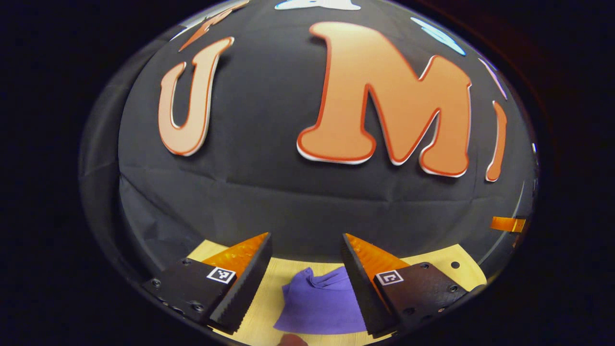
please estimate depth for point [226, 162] 26.2 cm
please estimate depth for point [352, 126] 21.2 cm
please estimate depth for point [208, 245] 40.2 cm
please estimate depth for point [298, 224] 31.1 cm
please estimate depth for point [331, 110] 20.5 cm
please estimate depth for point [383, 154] 23.0 cm
